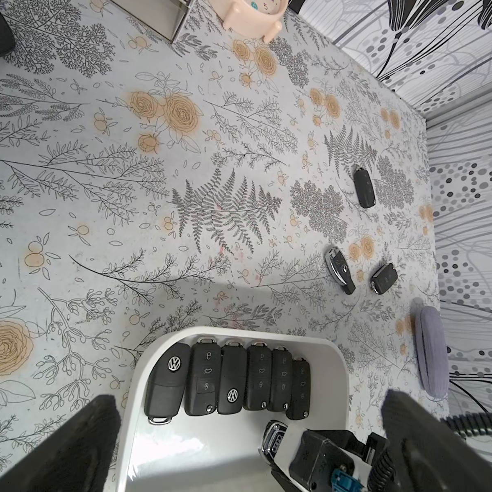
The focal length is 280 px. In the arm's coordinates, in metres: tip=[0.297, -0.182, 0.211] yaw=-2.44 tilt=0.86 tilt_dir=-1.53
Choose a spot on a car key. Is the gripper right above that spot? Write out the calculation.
Car key: at (297, 412)
Spot straight below the gripper: (121, 338)
Gap right in the image ~ 0.202 m
Gap up in the image ~ -0.094 m
Image right, in the arm's axes = (cos(yaw), sin(yaw)) = (cos(-2.44), sin(-2.44)) = (-0.764, -0.645)
Image up, in the arm's axes = (-sin(yaw), cos(yaw)) = (0.645, -0.764)
Move = gap right * image right + gap up * image up = 0.202 * (-0.764, -0.645) + (-0.094) * (0.645, -0.764) = (-0.215, -0.058) m
Target = tip + move = (0.297, -0.182) + (-0.215, -0.058) = (0.082, -0.240) m
Length of the move = sqrt((-0.215)**2 + (-0.058)**2) = 0.223 m
Lined up (within 0.02 m)? 0.223 >= 0.02, so no
